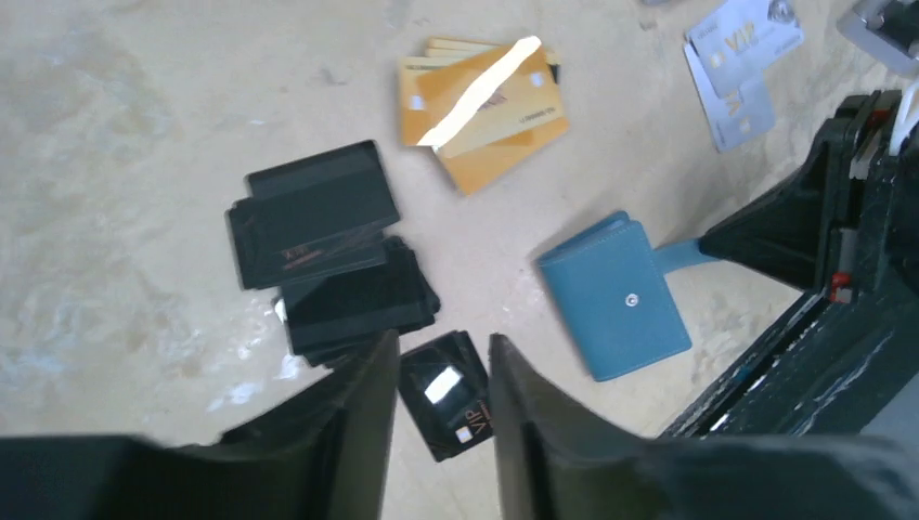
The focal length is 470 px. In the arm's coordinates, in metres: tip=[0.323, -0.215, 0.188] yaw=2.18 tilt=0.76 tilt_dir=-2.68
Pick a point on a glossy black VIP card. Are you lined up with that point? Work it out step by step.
Glossy black VIP card: pixel (441, 371)
Where the gripper would land if lowered straight down: (418, 277)
Gap right in the picture ≈ 0.018 m
Gap up in the picture ≈ -0.071 m
Picture right, in the arm's axes = (cos(yaw), sin(yaw)) = (cos(2.18), sin(2.18)) = (-0.572, 0.820)
Picture up, in the arm's axes = (-sin(yaw), cos(yaw)) = (-0.820, -0.572)
Move = gap right * picture right + gap up * picture up = 0.018 * (-0.572, 0.820) + (-0.071) * (-0.820, -0.572) = (0.048, 0.055) m
New position = tip + move = (0.323, -0.215) + (0.048, 0.055) = (0.371, -0.160) m
Length of the move = sqrt(0.048^2 + 0.055^2) = 0.073 m
Lined up (within 0.02 m)? 0.073 >= 0.02, so no
